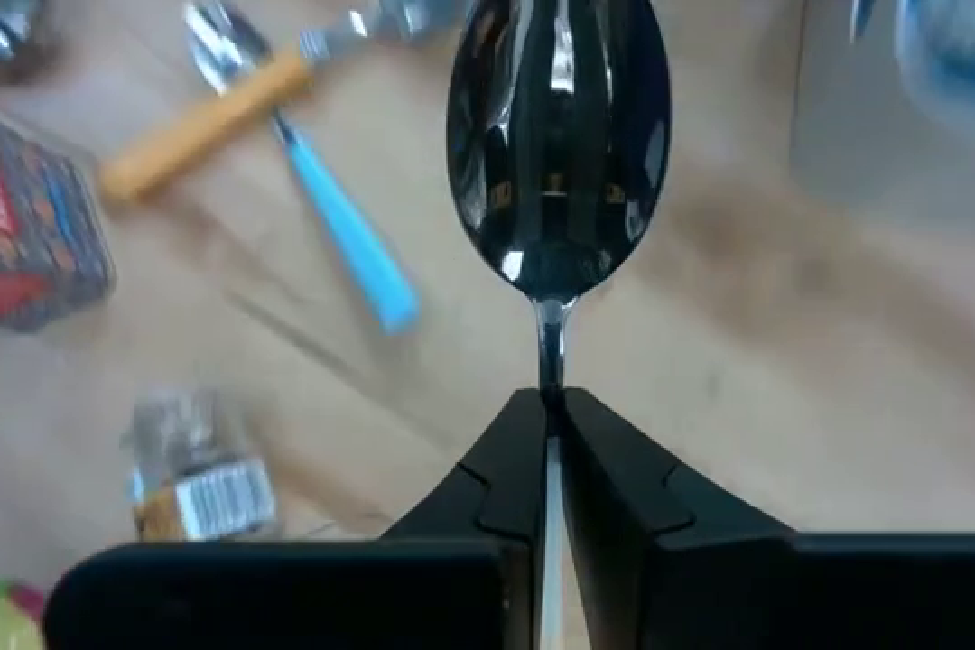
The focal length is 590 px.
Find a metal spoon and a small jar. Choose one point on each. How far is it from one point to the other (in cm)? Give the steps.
Metal spoon: pixel (558, 92), depth ≈ 9.2 cm
Small jar: pixel (203, 486), depth ≈ 17.7 cm
Offset in the image plane ≈ 13.1 cm
Depth offset = 17.7 - 9.2 = 8.5 cm
Total distance = √(offset in the image plane² + depth offset²) = √(13.1² + 8.5²) = 15.6 cm
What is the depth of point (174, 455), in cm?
18.0
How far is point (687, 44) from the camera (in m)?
0.23
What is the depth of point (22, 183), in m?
0.20
